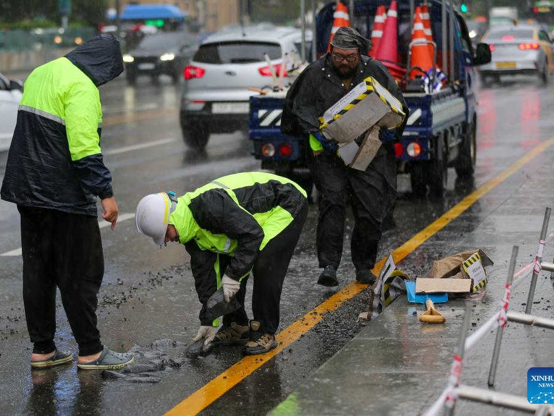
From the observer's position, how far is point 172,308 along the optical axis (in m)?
6.88

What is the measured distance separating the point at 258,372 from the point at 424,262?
9.49 ft

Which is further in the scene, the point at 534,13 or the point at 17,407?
the point at 534,13

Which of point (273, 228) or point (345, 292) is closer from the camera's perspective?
point (273, 228)

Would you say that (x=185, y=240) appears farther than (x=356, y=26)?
No

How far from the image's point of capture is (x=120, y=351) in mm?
5943

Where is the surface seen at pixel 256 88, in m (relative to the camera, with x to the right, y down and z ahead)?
(-0.30, -1.78, 15.53)

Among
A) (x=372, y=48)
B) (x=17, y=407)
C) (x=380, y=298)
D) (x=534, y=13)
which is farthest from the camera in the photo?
(x=534, y=13)

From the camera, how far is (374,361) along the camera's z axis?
5.16 meters

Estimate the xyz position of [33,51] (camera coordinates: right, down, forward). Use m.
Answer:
(-10.01, -6.43, 42.85)

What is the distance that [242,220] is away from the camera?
5385 millimetres

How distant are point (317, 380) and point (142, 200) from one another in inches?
51.6

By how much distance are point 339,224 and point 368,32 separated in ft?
18.3

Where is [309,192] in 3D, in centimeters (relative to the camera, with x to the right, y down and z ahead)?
(36, -17, 1141)

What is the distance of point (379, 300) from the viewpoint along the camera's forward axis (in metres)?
6.50

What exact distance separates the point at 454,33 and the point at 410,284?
19.8ft

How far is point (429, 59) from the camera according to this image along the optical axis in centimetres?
1136

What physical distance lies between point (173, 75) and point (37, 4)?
13.7m

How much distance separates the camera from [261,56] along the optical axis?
52.5 ft

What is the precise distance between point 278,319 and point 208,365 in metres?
0.50

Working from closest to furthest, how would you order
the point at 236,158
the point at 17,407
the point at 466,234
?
the point at 17,407 → the point at 466,234 → the point at 236,158

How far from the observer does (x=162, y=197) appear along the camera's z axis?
17.5 feet

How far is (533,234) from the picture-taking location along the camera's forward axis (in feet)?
28.4
